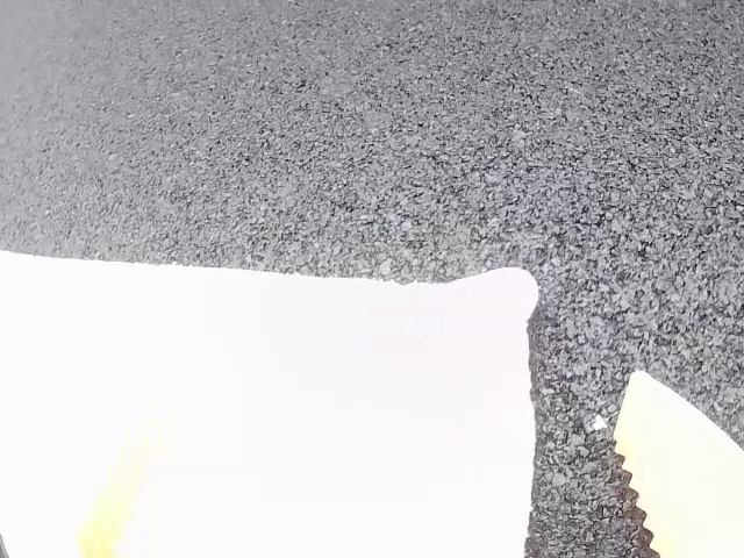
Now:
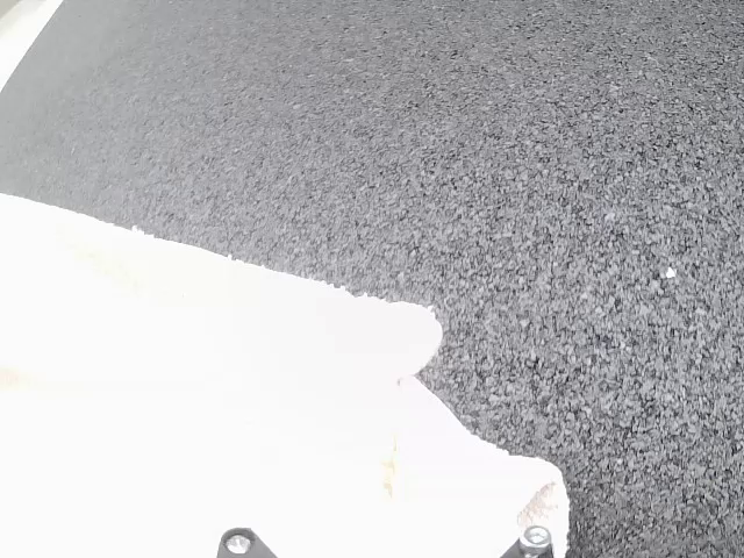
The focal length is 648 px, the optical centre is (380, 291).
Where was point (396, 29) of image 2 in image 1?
[235, 53]
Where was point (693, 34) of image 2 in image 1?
[634, 55]
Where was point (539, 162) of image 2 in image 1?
[408, 247]
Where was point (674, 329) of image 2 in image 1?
[602, 506]
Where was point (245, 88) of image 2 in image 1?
[65, 131]
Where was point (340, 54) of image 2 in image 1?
[166, 86]
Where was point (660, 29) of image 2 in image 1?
[588, 48]
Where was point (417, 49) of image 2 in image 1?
[257, 79]
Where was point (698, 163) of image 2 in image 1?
[643, 250]
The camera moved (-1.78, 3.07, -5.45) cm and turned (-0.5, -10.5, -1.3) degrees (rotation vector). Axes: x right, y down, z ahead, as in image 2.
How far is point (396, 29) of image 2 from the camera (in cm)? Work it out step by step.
Same point in image 1: (235, 53)
Lens distortion: too large to triangulate
Depth ≈ 26.5 cm
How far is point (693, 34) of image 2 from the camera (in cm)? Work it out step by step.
Same point in image 1: (634, 55)
Lens distortion: too large to triangulate
Depth ≈ 18.9 cm
